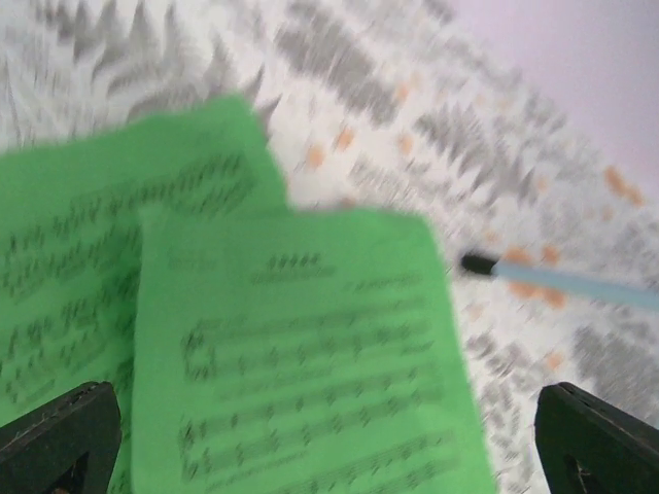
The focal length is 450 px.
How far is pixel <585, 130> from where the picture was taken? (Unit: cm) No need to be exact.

55 cm

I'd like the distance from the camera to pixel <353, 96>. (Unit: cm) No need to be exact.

37 cm

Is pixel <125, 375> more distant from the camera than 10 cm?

Yes

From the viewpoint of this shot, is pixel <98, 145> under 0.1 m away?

No

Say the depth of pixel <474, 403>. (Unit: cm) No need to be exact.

31 cm

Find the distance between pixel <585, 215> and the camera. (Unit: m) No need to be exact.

0.49 m

